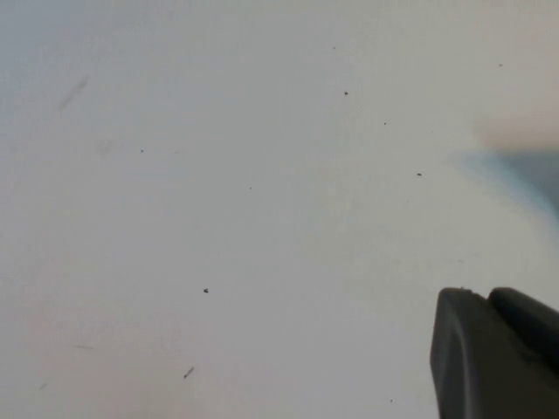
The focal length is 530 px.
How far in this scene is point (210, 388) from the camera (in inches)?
9.14

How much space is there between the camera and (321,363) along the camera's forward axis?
0.236 metres

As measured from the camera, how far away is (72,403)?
0.767ft

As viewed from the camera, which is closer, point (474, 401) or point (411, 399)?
point (474, 401)

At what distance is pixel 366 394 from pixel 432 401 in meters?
0.028

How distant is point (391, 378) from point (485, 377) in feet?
0.543

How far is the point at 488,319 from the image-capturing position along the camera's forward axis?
0.306 feet

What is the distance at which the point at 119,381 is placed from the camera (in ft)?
0.781

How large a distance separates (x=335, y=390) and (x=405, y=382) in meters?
0.030

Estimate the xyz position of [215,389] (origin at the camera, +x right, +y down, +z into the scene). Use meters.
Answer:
(-0.027, 0.076, 0.232)

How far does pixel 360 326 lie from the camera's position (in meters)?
0.247

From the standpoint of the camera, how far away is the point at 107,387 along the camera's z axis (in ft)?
0.778

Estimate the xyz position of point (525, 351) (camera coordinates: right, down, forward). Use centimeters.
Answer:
(3.9, 2.1, 8.3)

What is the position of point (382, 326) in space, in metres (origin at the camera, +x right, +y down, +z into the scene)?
(0.049, 0.051, 0.245)

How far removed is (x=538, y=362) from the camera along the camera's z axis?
0.260 feet

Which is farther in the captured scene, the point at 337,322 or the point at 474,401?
the point at 337,322

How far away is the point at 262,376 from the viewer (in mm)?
234

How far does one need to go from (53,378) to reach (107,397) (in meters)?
0.029

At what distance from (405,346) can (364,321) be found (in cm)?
2.1
